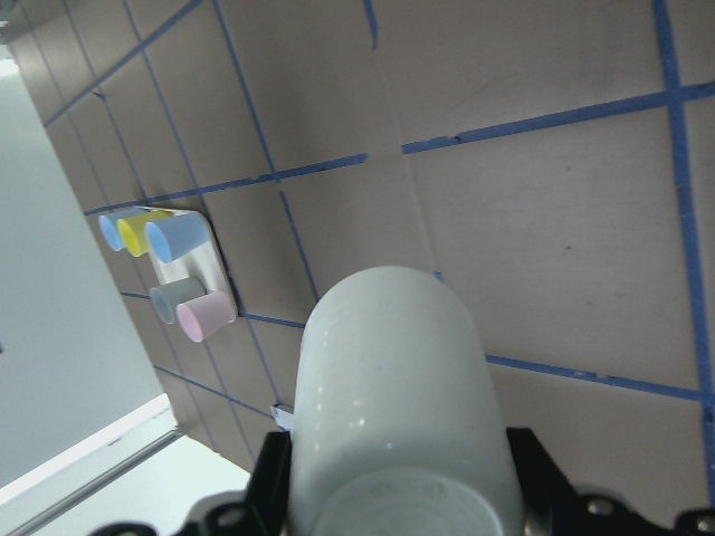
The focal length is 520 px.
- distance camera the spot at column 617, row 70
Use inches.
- 14.4 in
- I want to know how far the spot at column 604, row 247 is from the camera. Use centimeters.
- 42.5 cm
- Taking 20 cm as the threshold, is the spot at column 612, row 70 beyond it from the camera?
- yep
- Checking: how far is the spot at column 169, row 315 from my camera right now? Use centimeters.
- 100.1 cm
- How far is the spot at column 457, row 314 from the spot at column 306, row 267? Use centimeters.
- 58.7 cm
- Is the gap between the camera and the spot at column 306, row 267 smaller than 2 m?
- yep
